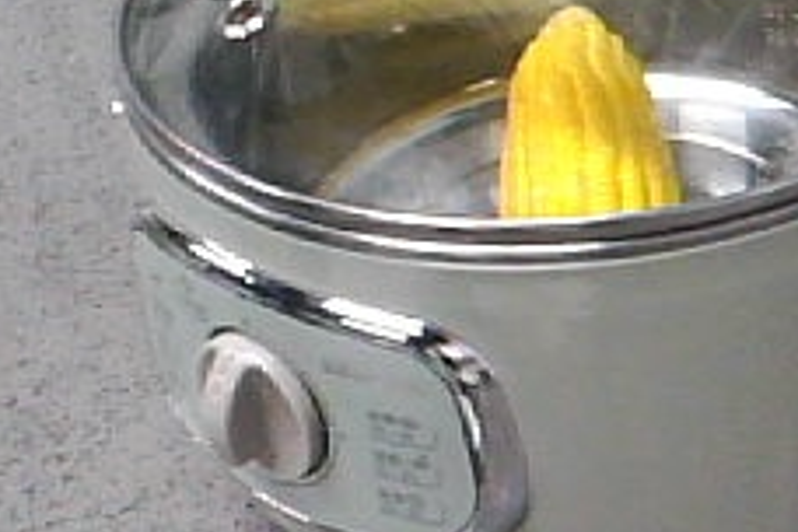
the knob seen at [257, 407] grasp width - 38 millimeters
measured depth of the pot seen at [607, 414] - 383 millimeters
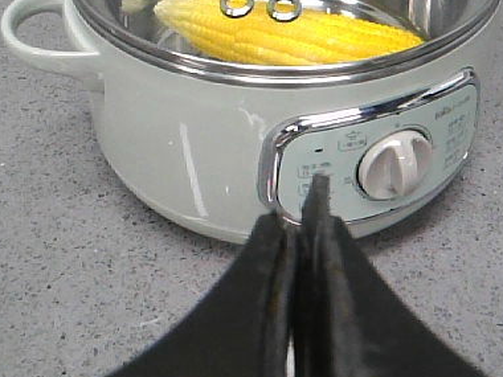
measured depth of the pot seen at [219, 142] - 299 millimeters
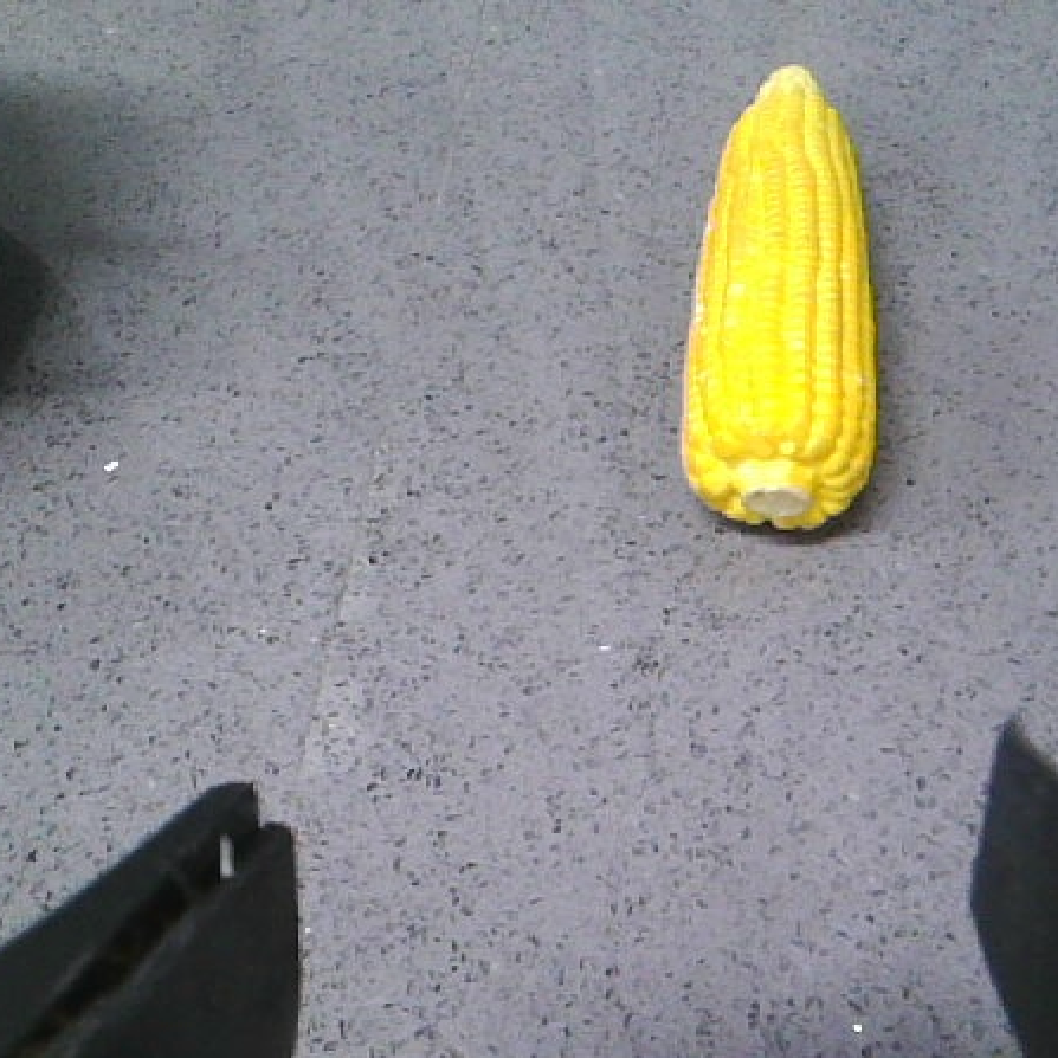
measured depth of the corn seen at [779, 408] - 290 millimeters
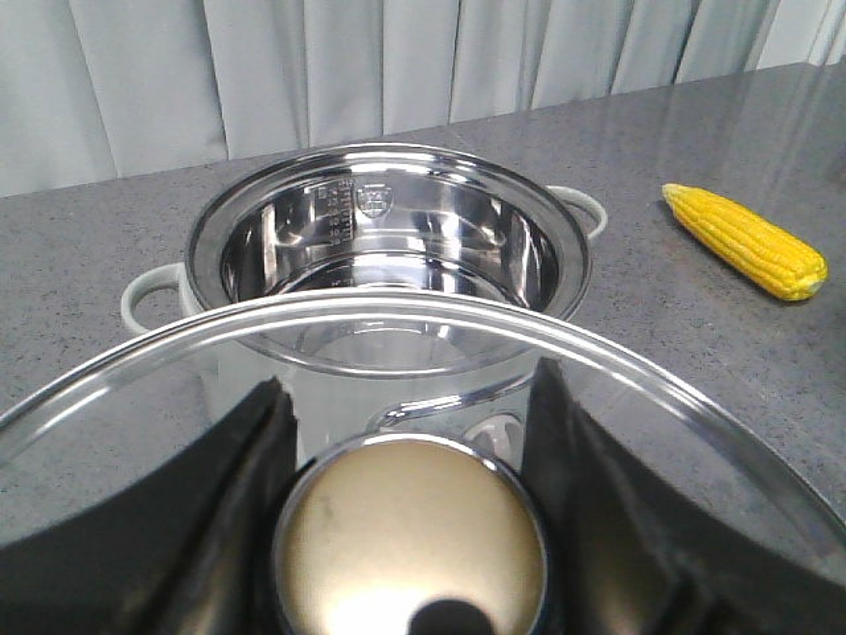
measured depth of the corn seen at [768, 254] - 561 millimeters
